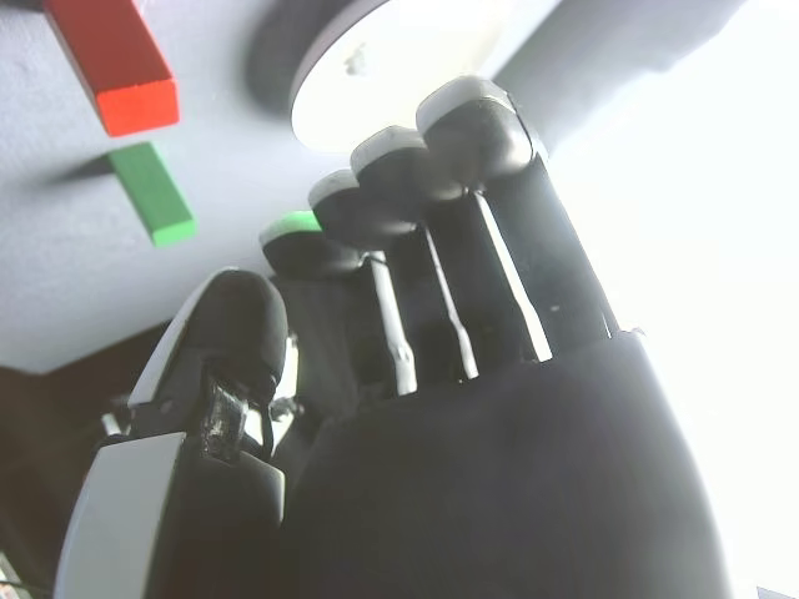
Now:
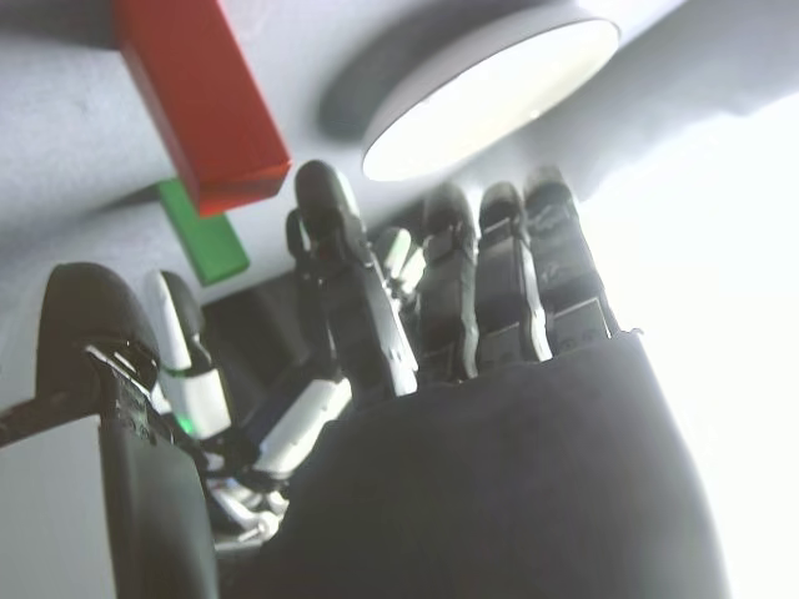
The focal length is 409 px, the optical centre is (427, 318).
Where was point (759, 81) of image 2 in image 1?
[673, 35]
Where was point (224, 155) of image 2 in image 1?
[115, 72]
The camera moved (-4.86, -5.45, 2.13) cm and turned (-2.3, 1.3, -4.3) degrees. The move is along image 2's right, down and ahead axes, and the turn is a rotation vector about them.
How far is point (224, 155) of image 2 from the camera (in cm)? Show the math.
Same point in image 1: (115, 72)
Lens distortion: small
With the camera's turn undone = (115, 72) rotated by (2.3, -1.3, 4.3) degrees = (112, 20)
Disparity in y = 20 − 155 = -135 px
Pixels from centre = 20 − 318 = -298 px
Depth = (focal length × move down − pixels from centre × move ahead) ÷ disparity = (409 × (-5.45) − (-298) × 2.13) ÷ (-135) = (-2229.05 − (-634.74)) ÷ (-135) = -1594.31 ÷ (-135) = 11.8 cm
